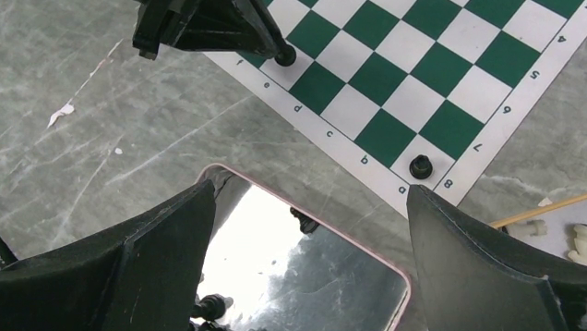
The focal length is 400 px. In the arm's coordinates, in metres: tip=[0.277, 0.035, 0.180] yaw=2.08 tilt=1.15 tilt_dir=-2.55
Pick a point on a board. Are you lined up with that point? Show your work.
Board: pixel (438, 15)
Where the gripper would land if lowered straight down: (361, 224)
Offset right in the picture ≈ 0.072 m
Offset up in the picture ≈ 0.175 m
Picture right, in the arm's axes = (cos(yaw), sin(yaw)) = (cos(2.08), sin(2.08)) = (-0.487, 0.873)
Picture up, in the arm's axes = (-sin(yaw), cos(yaw)) = (-0.873, -0.487)
Move = offset right × picture right + offset up × picture up = 0.072 × (-0.487, 0.873) + 0.175 × (-0.873, -0.487) = (-0.188, -0.022) m
Target = tip + move = (0.277, 0.035) + (-0.188, -0.022) = (0.089, 0.013) m
Length of the move = √((-0.188)² + (-0.022)²) = 0.189 m
Lined up (within 0.02 m)? 0.189 ≥ 0.02, so no
